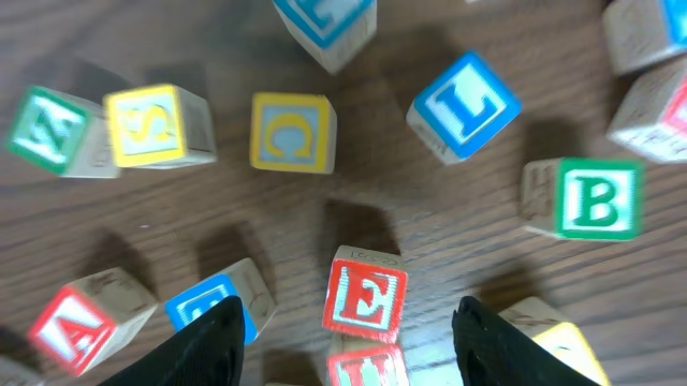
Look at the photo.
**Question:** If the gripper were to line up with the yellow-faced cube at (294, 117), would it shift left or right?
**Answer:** left

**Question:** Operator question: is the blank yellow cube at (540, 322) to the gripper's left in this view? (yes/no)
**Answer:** no

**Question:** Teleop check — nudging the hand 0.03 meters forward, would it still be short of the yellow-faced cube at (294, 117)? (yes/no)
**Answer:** yes

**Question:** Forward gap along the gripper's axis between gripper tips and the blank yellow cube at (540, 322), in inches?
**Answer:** 1.2 inches

